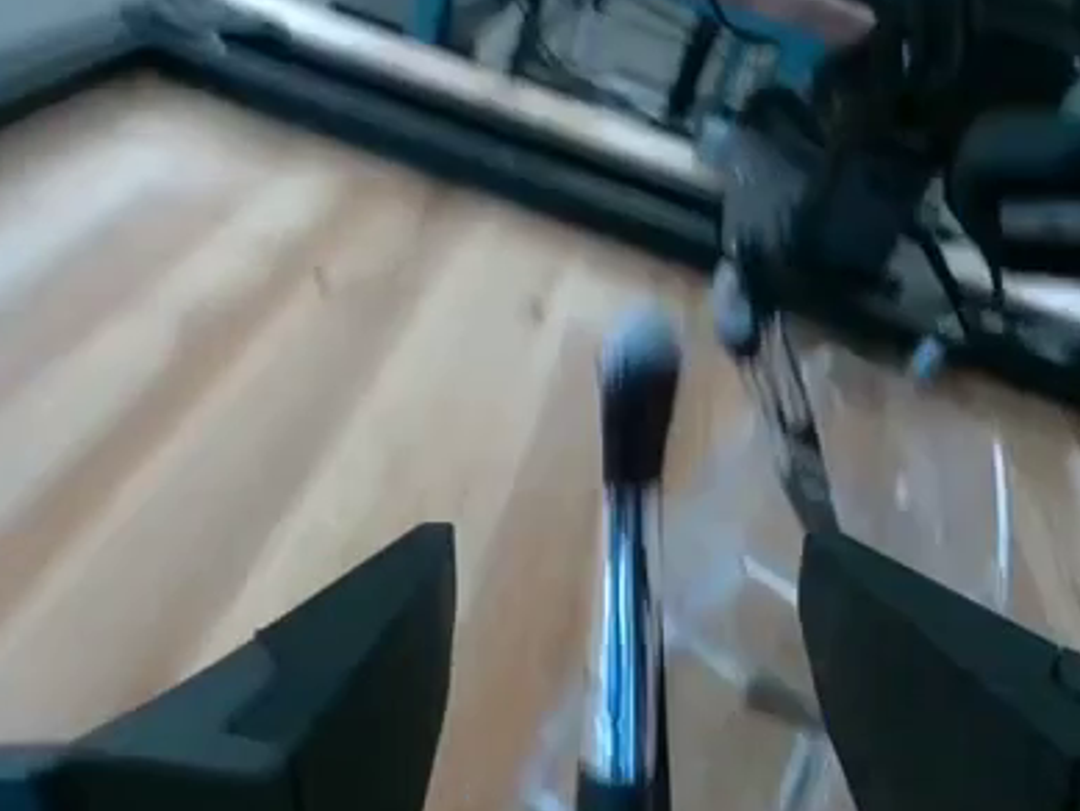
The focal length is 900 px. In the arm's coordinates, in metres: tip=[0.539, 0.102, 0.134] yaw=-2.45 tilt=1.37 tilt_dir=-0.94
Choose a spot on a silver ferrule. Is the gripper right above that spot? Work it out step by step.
Silver ferrule: at (623, 717)
Going straight down, the gripper lands: below the image
Error right in the image ≈ 0.010 m
Error up in the image ≈ 0.012 m
Image right, in the arm's axes = (cos(yaw), sin(yaw)) = (cos(-2.45), sin(-2.45)) = (-0.770, -0.638)
Image up, in the arm's axes = (-sin(yaw), cos(yaw)) = (0.638, -0.770)
Move = error right * image right + error up * image up = 0.010 * (-0.770, -0.638) + 0.012 * (0.638, -0.770) = (0.000, -0.016) m
Target = tip + move = (0.539, 0.102) + (0.000, -0.016) = (0.539, 0.086) m
Length of the move = sqrt(0.000^2 + (-0.016)^2) = 0.016 m
Lined up (within 0.02 m)? 0.016 < 0.02, so yes
